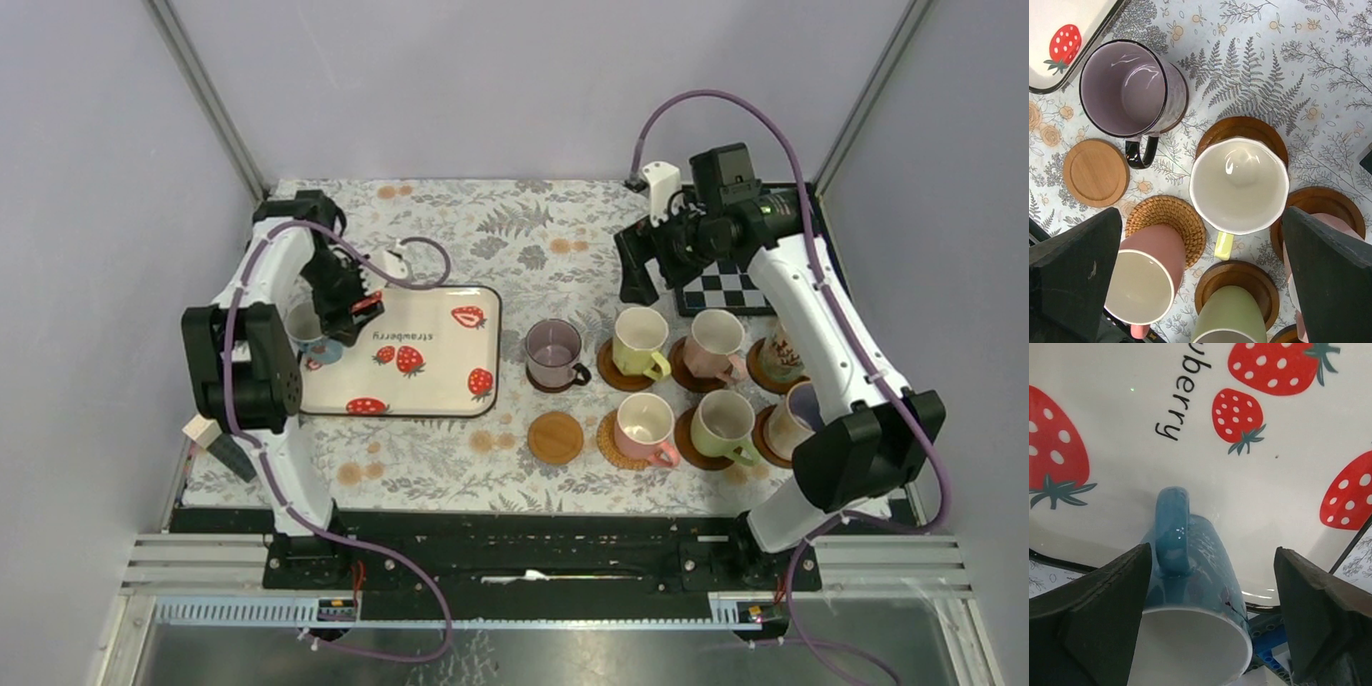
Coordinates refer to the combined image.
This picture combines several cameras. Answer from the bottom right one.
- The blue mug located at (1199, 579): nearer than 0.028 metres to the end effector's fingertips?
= Yep.
